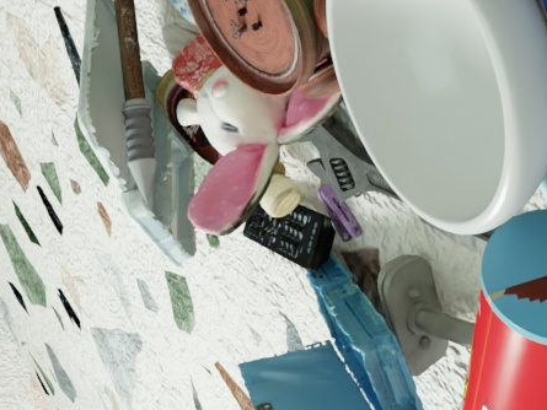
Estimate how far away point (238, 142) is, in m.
0.922
